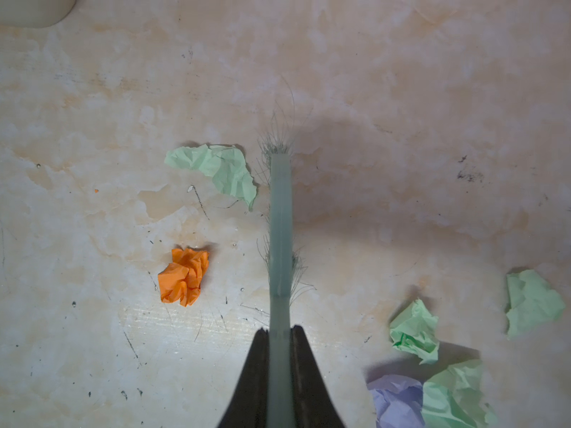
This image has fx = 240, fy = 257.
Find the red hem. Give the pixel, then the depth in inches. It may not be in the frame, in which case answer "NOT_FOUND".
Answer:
NOT_FOUND
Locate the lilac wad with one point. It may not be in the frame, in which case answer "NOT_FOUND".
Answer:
(397,400)
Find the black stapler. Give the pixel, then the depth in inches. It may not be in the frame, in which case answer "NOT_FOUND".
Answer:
NOT_FOUND
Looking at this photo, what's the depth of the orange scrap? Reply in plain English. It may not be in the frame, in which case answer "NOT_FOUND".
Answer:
Roughly 8.1 in.
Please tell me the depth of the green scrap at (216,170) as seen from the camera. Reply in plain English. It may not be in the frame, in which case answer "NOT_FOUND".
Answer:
The green scrap at (216,170) sits about 8.6 in away.
